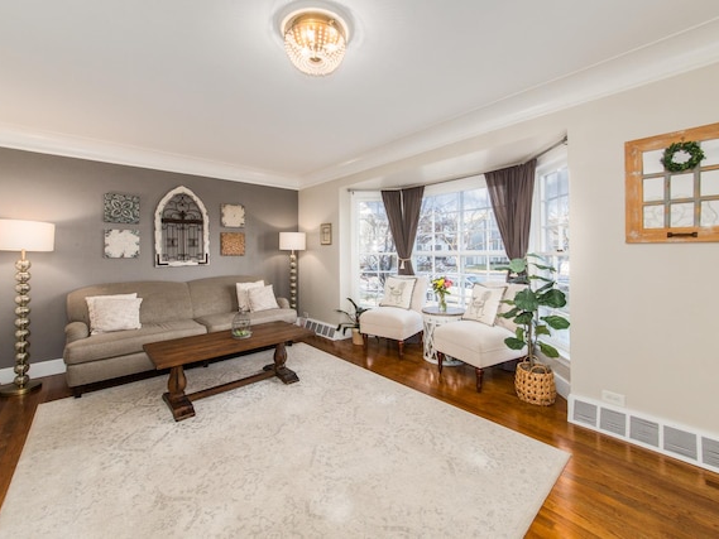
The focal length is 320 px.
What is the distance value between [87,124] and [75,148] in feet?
2.05

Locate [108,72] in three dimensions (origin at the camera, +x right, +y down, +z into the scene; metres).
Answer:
(-1.76, -1.38, 2.15)

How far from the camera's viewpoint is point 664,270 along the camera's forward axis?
86.0 inches

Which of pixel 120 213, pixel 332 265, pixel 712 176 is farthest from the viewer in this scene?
pixel 332 265

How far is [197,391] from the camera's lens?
2.83m

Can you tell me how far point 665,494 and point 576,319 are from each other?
1123 mm

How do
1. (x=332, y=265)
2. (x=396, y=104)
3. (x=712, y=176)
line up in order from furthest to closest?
(x=332, y=265) → (x=396, y=104) → (x=712, y=176)

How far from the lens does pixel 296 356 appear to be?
387cm

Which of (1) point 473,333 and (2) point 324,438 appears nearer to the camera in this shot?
(2) point 324,438

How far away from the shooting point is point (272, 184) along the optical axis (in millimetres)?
5074

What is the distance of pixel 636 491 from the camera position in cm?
180

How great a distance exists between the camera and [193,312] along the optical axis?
13.1ft

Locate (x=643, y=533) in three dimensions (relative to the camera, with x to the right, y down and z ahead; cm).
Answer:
(130, 121, 153)

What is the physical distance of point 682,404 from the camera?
2.13 m

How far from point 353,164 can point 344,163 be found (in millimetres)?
145

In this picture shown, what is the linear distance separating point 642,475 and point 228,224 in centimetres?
483

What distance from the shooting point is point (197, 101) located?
2596 mm

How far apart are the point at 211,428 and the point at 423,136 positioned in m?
3.32

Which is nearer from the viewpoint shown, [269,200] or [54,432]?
[54,432]

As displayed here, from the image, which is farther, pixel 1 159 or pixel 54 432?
pixel 1 159

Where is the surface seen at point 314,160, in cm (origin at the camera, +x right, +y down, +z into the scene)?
(-63, -149, 435)

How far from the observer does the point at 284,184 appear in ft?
17.1

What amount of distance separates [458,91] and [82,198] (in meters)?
4.08
